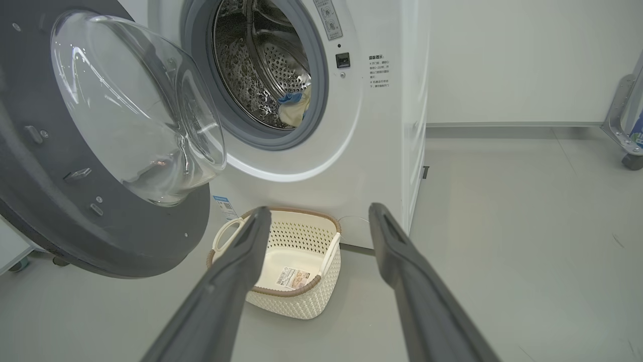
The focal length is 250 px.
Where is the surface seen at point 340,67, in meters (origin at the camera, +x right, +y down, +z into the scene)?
(0.033, -0.179, 0.399)

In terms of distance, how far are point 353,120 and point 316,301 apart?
34.9 centimetres

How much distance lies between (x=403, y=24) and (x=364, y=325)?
20.93 inches

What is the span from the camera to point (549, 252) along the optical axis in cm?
54.1

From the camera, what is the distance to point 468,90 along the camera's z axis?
2.915 ft

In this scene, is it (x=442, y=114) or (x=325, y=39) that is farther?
(x=442, y=114)

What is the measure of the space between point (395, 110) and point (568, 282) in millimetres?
508

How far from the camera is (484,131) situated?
1040 millimetres

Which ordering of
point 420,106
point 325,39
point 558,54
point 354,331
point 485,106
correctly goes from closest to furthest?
1. point 325,39
2. point 354,331
3. point 420,106
4. point 558,54
5. point 485,106

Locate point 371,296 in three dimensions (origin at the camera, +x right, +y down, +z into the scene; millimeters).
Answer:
(114, 262, 549)

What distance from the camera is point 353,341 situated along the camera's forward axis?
1.570 feet

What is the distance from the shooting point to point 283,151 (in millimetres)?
568

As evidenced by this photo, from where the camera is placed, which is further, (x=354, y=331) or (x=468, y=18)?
(x=468, y=18)

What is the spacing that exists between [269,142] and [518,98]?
34.43 inches

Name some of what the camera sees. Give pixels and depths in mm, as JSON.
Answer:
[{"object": "clothes", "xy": [296, 108], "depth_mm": 594}]

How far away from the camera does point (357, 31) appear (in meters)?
0.343

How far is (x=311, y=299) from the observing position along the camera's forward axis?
459 millimetres

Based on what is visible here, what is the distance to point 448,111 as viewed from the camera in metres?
0.958
